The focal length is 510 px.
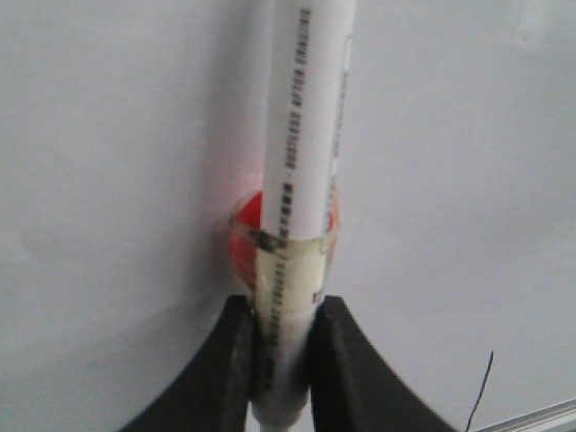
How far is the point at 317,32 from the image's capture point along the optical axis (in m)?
0.090

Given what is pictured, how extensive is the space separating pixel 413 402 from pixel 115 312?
0.076m

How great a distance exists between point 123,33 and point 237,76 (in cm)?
2.5

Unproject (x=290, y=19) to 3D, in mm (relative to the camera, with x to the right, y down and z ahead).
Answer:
(0, -35, 90)

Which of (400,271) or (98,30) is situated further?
(400,271)

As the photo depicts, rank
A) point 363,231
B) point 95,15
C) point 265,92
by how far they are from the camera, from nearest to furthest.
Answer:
point 95,15 < point 265,92 < point 363,231

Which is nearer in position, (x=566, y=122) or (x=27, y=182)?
(x=27, y=182)

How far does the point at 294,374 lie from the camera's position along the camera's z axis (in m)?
0.117

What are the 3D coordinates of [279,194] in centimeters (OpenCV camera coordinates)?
(-0.2, -0.4, 10.3)

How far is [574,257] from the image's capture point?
210 millimetres

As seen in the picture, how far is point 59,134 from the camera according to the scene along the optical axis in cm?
10.1

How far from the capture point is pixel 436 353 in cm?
19.4

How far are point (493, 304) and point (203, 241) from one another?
0.408 feet

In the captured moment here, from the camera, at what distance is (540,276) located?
0.204 meters

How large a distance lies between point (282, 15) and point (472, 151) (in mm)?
89

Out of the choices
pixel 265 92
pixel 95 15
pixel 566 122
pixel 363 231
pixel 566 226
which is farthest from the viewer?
pixel 566 226

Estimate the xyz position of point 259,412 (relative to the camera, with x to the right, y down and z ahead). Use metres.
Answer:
(-0.007, 0.045, 0.120)

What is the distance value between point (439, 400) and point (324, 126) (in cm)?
15.3

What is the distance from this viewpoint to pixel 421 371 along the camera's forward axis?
195 mm

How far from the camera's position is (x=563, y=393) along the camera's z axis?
0.258 m

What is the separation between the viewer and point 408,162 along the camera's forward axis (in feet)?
0.480

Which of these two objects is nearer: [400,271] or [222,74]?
[222,74]

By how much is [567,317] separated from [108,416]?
191mm
